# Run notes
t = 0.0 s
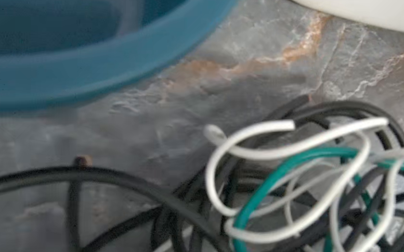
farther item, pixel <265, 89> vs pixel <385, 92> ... pixel <385, 92>
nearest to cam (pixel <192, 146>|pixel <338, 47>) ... pixel <192, 146>
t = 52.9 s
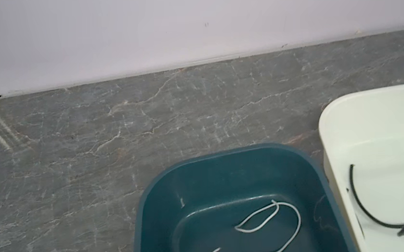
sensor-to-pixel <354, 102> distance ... 0.330 m
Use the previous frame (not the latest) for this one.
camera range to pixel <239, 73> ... 0.133 m
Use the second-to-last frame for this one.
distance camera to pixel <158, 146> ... 0.117 m
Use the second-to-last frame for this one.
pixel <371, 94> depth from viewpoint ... 0.158 m
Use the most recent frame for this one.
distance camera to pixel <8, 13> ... 0.525 m
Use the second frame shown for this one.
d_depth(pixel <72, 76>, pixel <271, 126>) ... 0.171 m
